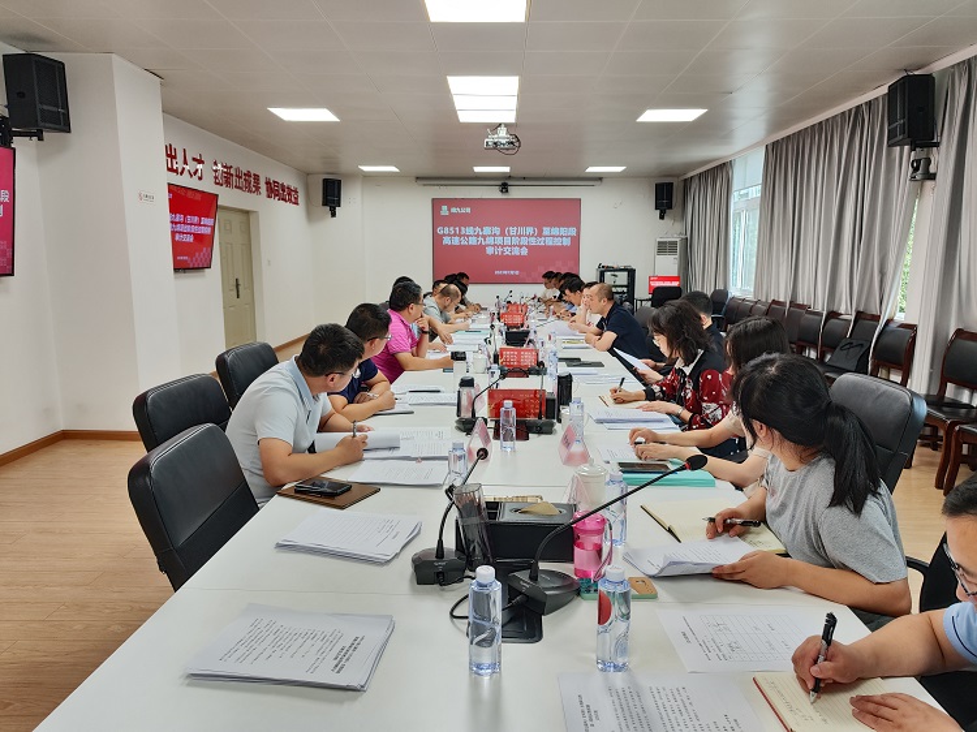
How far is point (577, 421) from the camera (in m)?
2.49
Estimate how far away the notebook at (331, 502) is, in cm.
196.6
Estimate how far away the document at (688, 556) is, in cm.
151.4
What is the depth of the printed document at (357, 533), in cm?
167.3
